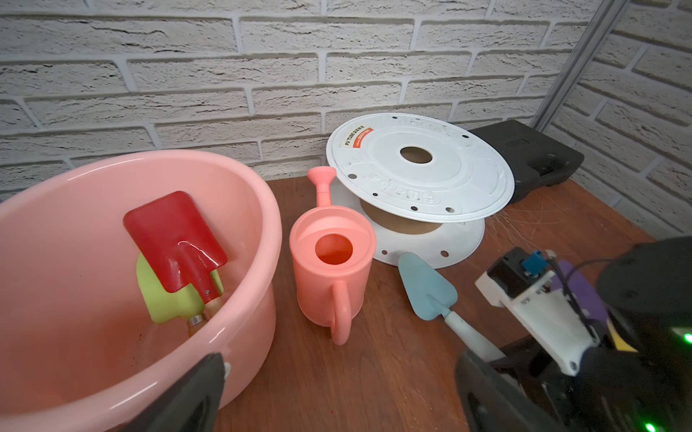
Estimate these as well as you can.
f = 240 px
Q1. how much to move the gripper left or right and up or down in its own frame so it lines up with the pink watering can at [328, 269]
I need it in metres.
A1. 0.012 m left, then 0.058 m down

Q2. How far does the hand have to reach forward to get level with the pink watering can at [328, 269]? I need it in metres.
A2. 0.131 m

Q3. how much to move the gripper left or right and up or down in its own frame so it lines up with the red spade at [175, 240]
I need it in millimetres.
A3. 170 mm left, then 40 mm down

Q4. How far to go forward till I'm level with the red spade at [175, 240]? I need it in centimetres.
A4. 15.4 cm

